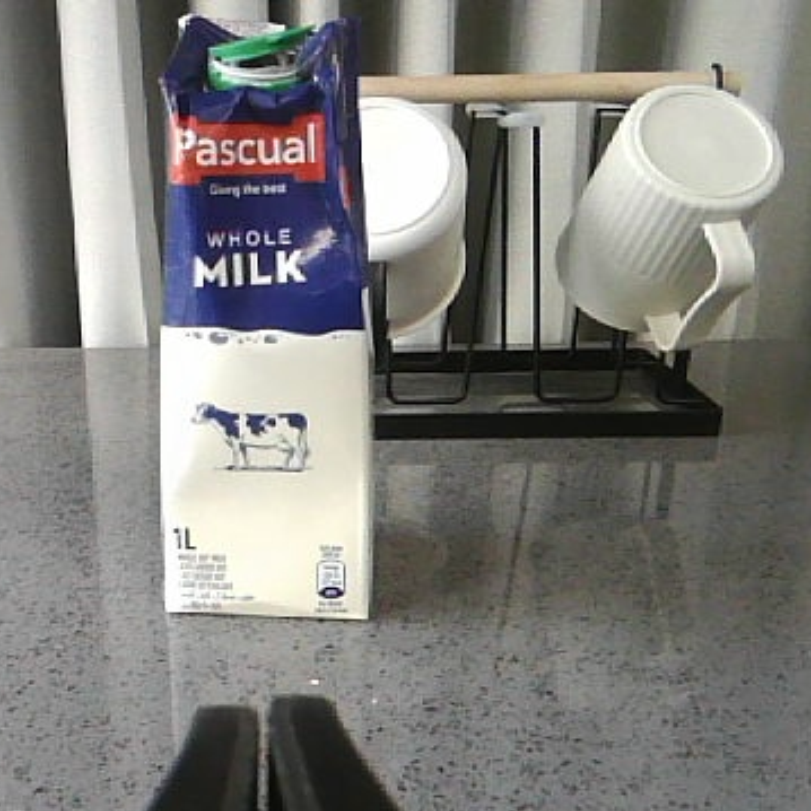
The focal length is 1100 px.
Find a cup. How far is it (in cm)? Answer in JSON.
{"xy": [653, 254], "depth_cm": 52.5}
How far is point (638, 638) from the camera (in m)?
0.393
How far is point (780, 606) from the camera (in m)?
0.412
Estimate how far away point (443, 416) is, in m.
0.586
